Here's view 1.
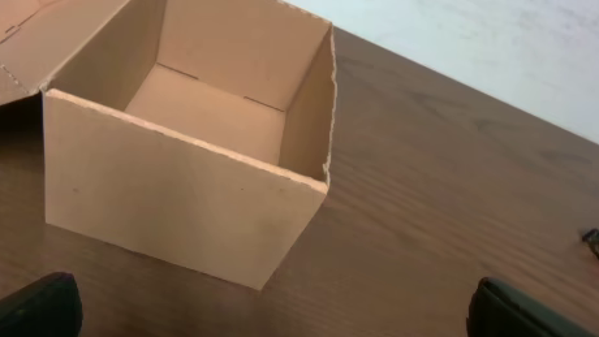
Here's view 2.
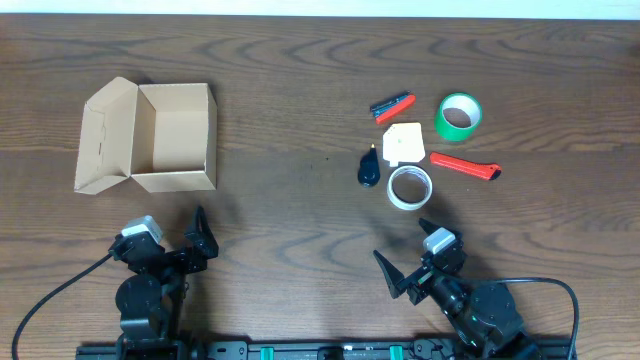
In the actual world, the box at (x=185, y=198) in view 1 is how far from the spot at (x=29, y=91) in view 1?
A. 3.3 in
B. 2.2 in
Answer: A
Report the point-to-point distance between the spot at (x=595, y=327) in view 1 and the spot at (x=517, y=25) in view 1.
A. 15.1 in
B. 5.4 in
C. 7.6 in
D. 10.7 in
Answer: A
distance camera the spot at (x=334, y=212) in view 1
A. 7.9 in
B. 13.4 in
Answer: B
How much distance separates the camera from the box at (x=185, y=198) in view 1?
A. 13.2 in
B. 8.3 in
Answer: B
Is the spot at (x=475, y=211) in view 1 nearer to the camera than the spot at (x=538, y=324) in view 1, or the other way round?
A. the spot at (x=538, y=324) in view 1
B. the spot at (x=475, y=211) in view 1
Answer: A
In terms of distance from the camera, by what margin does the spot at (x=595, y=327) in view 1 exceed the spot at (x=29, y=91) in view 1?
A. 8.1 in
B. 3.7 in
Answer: A
